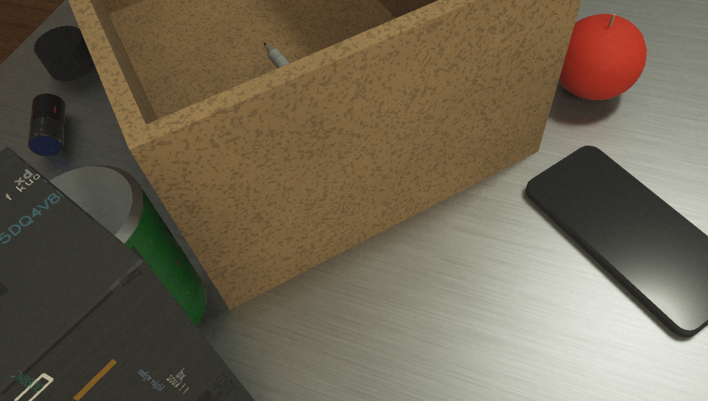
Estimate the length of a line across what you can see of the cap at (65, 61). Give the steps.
Physical size ≈ 5.1 cm
Edge pixels: (52, 29), (73, 79)
Size in pixels = √((73 − 52)² + (79 − 29)²) = 54 px
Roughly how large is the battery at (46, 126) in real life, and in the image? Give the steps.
Physical size ≈ 5.6 cm
Edge pixels: (44, 156), (50, 93)
Size in pixels = √((50 − 44)² + (156 − 93)²) = 63 px
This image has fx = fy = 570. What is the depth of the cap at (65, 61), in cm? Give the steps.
Depth = focal length × physical size / size in pixels = 570 × 5.1 / 54 = 53.8 cm
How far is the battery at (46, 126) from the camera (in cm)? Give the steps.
Depth = focal length × physical size / size in pixels = 570 × 5.6 / 63 = 50.7 cm
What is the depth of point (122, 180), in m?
0.304
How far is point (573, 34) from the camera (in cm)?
44.0
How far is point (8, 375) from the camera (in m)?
0.151
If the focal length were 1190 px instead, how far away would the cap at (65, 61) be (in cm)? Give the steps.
Depth = focal length × physical size / size in pixels = 1190 × 5.1 / 54 = 112.4 cm
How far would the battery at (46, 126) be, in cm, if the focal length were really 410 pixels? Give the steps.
Depth = focal length × physical size / size in pixels = 410 × 5.6 / 63 = 36.4 cm
